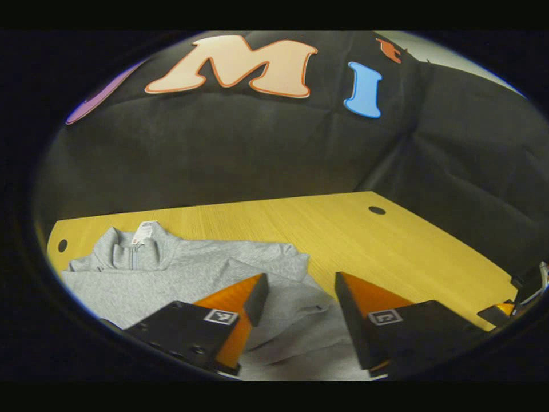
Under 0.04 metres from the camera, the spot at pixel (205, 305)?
No

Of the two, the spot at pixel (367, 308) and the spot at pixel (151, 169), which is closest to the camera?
The spot at pixel (367, 308)

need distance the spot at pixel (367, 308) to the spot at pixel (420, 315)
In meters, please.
0.029 metres

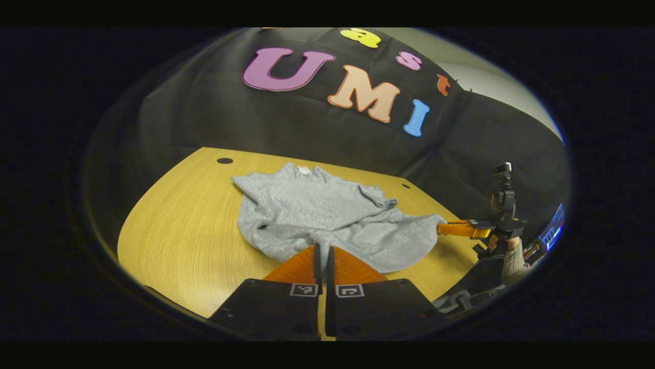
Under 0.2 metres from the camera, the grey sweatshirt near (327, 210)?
No

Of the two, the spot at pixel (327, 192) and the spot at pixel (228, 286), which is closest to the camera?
The spot at pixel (228, 286)

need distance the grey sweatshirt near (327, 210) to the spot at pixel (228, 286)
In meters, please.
0.282 metres

